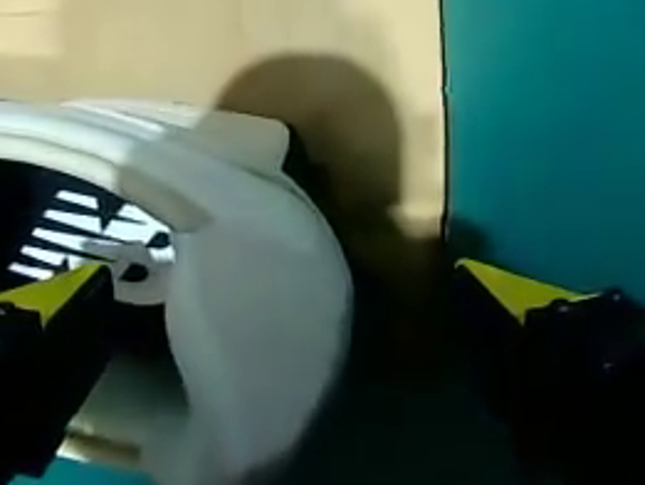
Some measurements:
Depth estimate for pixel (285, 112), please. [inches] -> Close to 7.1 inches.
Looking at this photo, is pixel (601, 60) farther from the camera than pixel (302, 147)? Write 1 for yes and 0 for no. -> 0
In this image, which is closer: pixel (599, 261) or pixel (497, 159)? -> Pixel (599, 261), it seems.
